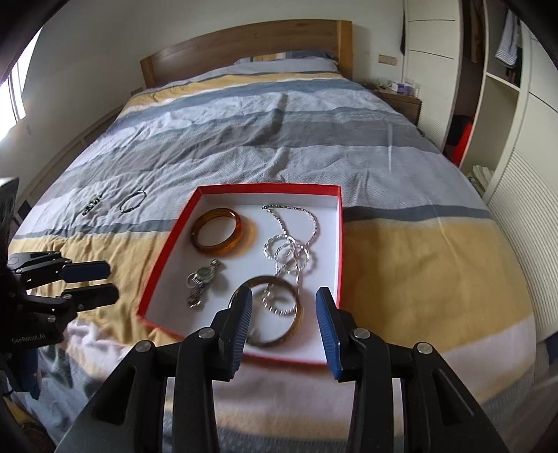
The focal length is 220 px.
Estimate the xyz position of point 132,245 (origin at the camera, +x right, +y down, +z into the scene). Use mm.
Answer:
(-243, 13, 282)

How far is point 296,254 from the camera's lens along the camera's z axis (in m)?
0.250

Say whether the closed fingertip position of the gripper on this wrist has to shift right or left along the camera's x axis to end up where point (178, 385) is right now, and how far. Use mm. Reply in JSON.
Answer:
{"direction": "left", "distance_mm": 33}

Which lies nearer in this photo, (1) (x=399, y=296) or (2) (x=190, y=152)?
(1) (x=399, y=296)

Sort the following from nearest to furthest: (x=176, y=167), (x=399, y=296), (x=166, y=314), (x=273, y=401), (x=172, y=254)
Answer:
(x=273, y=401), (x=399, y=296), (x=166, y=314), (x=172, y=254), (x=176, y=167)

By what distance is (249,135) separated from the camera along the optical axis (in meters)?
0.458

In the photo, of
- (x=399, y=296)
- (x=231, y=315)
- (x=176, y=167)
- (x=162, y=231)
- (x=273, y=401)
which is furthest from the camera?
(x=176, y=167)

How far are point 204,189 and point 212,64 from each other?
1.751 meters

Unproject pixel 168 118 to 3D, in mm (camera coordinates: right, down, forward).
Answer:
(-495, -511, 724)

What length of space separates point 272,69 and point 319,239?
1.452m

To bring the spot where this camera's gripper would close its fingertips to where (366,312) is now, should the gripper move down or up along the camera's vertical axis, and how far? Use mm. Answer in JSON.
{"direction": "down", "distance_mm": 37}

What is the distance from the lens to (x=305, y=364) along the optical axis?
0.515ft

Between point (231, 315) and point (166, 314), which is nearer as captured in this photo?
point (231, 315)

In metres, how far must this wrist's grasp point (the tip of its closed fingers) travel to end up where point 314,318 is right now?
0.089

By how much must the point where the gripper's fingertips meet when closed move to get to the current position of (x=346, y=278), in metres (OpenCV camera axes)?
(0.065, 0.007, 0.088)

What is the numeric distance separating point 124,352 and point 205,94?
49.20 inches

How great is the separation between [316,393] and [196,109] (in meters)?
1.003

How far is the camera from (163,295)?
0.227 m

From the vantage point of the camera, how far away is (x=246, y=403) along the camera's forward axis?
0.477ft

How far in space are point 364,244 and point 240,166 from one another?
25.6cm

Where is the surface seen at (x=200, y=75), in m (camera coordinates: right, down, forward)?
(-0.616, -1.194, 1.164)

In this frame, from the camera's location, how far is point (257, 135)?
1.435ft

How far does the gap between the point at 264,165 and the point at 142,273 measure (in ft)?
0.859

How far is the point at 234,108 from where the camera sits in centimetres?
64.6

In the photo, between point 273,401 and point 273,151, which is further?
point 273,151

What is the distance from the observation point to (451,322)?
165mm

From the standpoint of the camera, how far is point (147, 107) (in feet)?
3.483
